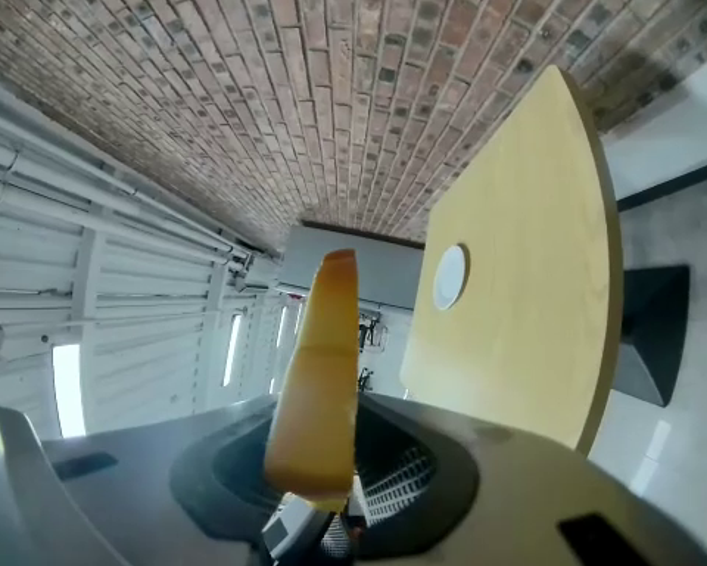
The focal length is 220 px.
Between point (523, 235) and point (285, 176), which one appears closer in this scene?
point (523, 235)

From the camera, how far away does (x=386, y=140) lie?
0.741 metres

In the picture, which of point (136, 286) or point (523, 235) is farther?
point (136, 286)

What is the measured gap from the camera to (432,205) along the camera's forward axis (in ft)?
3.874

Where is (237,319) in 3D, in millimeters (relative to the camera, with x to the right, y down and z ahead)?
(-1887, 589, 3309)

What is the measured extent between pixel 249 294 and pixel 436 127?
4451 millimetres

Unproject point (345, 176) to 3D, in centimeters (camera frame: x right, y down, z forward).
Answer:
(-3.2, -52.2, 103.4)

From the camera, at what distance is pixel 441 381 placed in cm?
45.2

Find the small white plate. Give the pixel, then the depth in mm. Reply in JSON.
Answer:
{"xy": [449, 276], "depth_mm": 518}

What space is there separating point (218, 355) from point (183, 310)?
131.6 centimetres

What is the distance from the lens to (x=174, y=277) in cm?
215.4

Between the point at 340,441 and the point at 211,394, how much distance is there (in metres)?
4.270

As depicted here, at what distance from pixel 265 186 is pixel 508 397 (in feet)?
4.758

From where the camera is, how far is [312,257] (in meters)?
1.771

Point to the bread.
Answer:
(315, 367)

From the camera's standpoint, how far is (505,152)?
1.172ft

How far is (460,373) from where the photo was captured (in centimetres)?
38.8

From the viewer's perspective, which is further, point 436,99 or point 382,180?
point 382,180

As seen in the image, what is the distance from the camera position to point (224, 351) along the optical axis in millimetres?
3543
